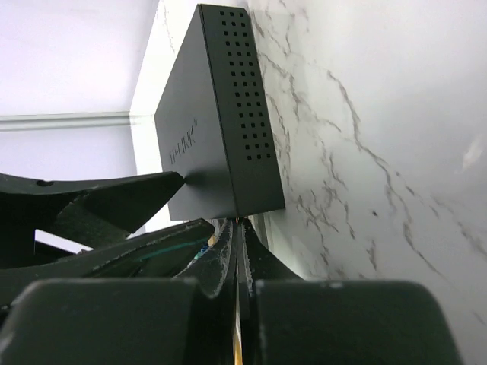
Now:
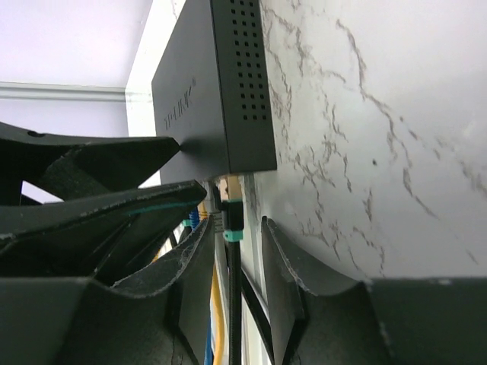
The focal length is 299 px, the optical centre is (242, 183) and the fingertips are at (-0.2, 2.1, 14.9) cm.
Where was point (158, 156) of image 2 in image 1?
[164, 191]
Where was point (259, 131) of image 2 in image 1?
[264, 171]
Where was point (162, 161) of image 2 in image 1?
[168, 195]
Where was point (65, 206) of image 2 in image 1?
[77, 261]
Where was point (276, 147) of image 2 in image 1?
[283, 187]
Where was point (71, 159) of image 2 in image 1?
[79, 204]
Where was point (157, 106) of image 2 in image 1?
[161, 139]
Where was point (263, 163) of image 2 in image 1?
[270, 203]
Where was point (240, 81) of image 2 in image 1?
[242, 122]
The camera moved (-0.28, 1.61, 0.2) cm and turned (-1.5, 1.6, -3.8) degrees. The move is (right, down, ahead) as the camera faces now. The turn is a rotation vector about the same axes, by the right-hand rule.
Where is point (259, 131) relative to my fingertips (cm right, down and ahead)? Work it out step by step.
Match in image 1: (264, 171)
Lens distortion: small
Without the rotation = (264, 171) rotated by (1.5, -1.6, 3.8) degrees = (257, 164)
Parallax in y = 164 - 131 = 33 px
Pixels from centre = 164 - 183 = -19 px
Depth = (focal length * move down - pixels from centre * move ahead) / parallax = (299 * 1.61 - (-19) * 0.2) / 33 = (481.39 - (-3.8)) / 33 = 485.19 / 33 = 14.7 cm
Right of the camera = (x - centre x) * depth / focal length = (259 - 242) * 14.7 / 299 = 0.8 cm
Down from the camera = (y - centre y) * depth / focal length = (131 - 183) * 14.7 / 299 = -2.6 cm
Offset = (right, down, depth) - fingertips = (0.8, -2.6, 14.7) - (-0.2, 2.1, 14.9) = (1.0, -4.7, -0.2) cm
Would closing now pinch that exact spot? no
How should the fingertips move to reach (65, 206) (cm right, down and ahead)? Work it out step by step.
Match in image 1: (77, 261)
Lens distortion: small
Without the rotation = (77, 261) rotated by (1.5, -1.6, 3.8) degrees = (62, 242)
Parallax in y = 242 - 206 = 36 px
Pixels from centre = 242 - 183 = 59 px
Depth = (focal length * move down - pixels from centre * move ahead) / parallax = (299 * 1.61 - 59 * 0.2) / 36 = (481.39 - 11.8) / 36 = 469.59 / 36 = 13.0 cm
Right of the camera = (x - centre x) * depth / focal length = (65 - 242) * 13.0 / 299 = -7.7 cm
Down from the camera = (y - centre y) * depth / focal length = (206 - 183) * 13.0 / 299 = 1.0 cm
Offset = (right, down, depth) - fingertips = (-7.7, 1.0, 13.0) - (-0.2, 2.1, 14.9) = (-7.5, -1.1, -1.9) cm
Would closing now pinch that exact spot? no
